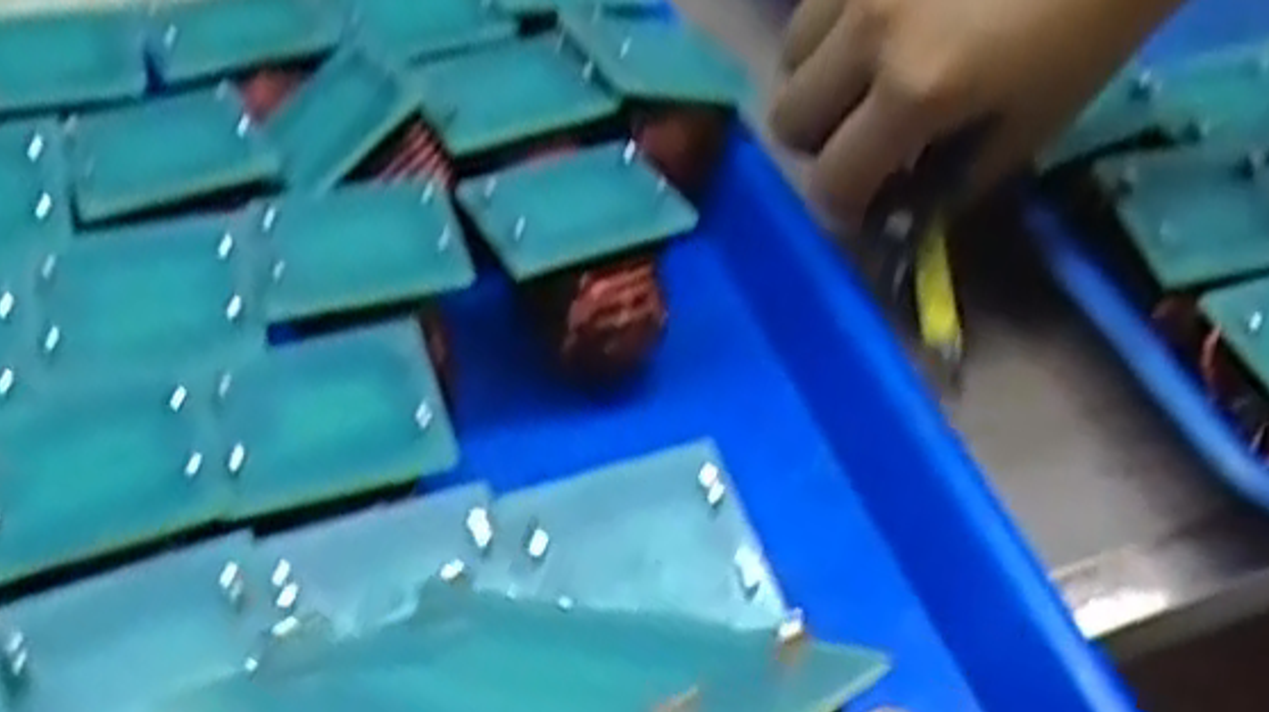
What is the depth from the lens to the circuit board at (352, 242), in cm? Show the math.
Edge pixels: (265, 262), (463, 230)
Physical span parallel to the image plane ≈ 4.8 cm
Span in the image = √((463 − 265)² + (262 − 230)²) = 201 px
Focal length ≈ 1380 px
Distance = focal length × physical span / span in the image = 1380 × 4.8 / 201 = 33.0 cm
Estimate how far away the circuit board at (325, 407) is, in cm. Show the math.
Edge pixels: (224, 444), (442, 392)
Physical span parallel to the image plane ≈ 4.7 cm
Span in the image = √((442 − 224)² + (444 − 392)²) = 224 px
Distance = focal length × physical span / span in the image = 1380 × 4.7 / 224 = 29.0 cm
